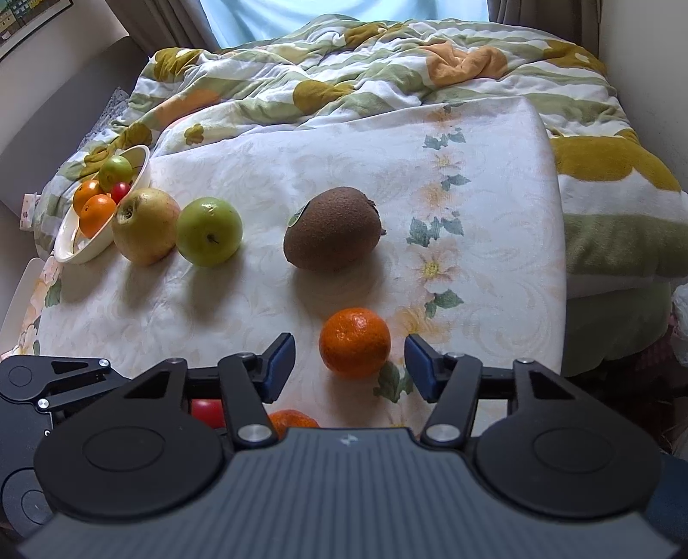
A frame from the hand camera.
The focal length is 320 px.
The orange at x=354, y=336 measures thirty-five millimetres across.
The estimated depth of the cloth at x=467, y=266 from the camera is one hundred eighty millimetres.
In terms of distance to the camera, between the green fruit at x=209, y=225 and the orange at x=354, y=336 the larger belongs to the green fruit.
